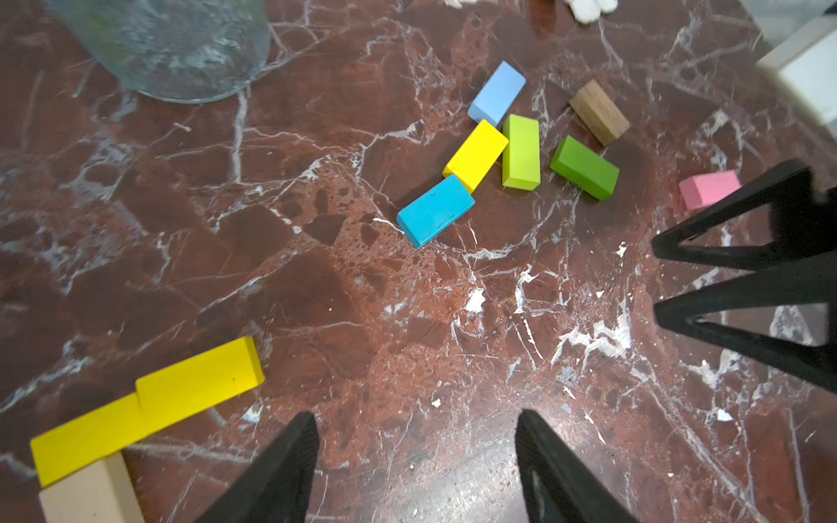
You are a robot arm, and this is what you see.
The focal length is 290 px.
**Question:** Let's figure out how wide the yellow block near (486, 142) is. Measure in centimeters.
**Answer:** 3.0 centimeters.

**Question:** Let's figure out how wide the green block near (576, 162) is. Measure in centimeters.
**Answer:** 3.4 centimeters.

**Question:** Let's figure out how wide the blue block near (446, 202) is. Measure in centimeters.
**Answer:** 3.1 centimeters.

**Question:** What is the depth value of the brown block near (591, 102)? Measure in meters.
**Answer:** 0.295 meters.

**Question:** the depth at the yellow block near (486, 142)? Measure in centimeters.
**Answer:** 25.8 centimeters.

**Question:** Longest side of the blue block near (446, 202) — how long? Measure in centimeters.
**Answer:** 6.3 centimeters.

